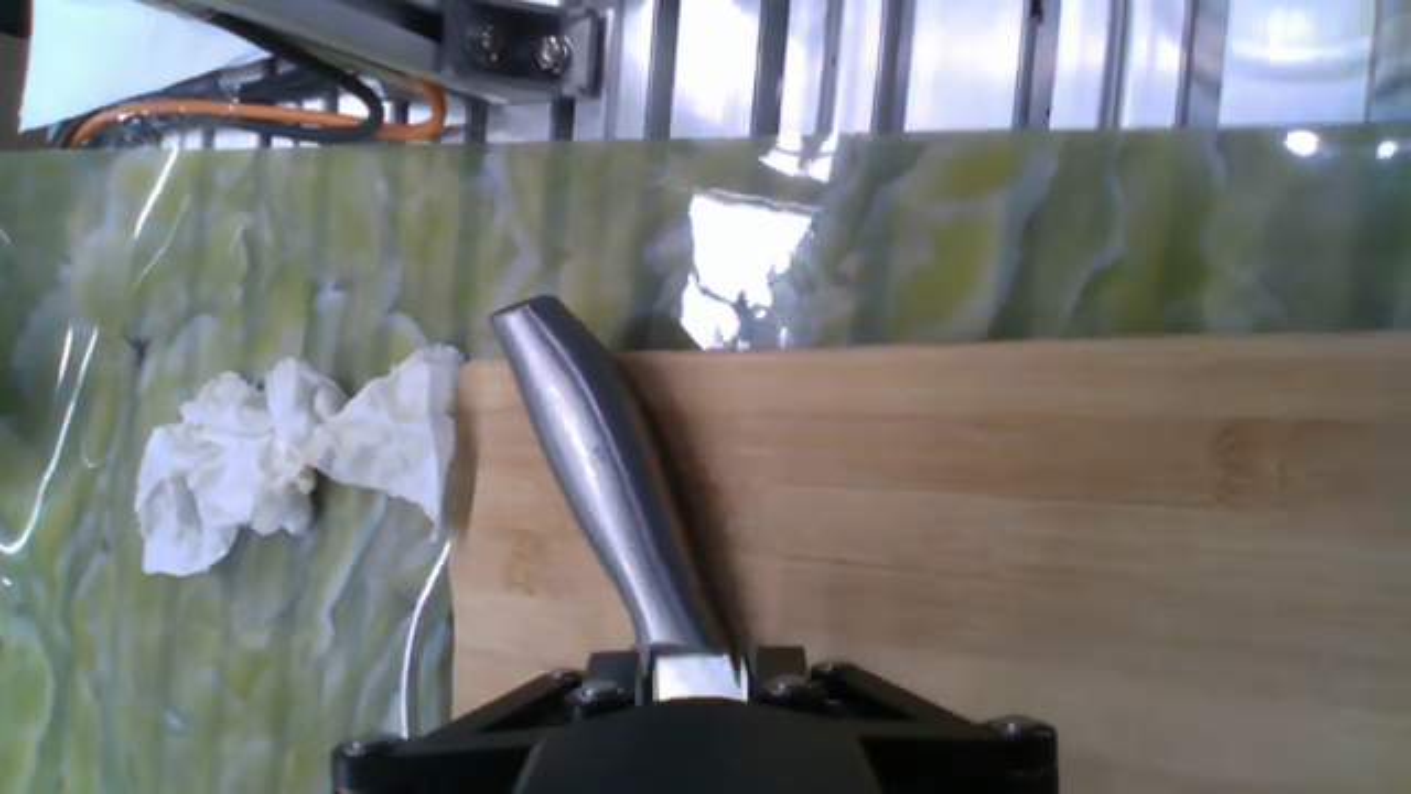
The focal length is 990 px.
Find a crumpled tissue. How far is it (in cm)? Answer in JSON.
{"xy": [276, 459], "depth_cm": 39.2}
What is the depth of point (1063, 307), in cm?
25.6
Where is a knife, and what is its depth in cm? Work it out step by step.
Location: (600, 486)
Endpoints: (569, 510), (661, 472)
Size in the image = √((661 − 569)² + (510 − 472)²) = 100 px
Physical size ≈ 2.9 cm
Depth = focal length × physical size ÷ size in the image = 990 × 2.9 ÷ 100 = 28.7 cm
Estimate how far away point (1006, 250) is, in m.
0.264
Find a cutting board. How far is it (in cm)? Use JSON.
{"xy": [993, 530], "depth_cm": 25.0}
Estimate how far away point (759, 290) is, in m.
0.302
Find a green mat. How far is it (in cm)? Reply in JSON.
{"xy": [221, 265], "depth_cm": 43.4}
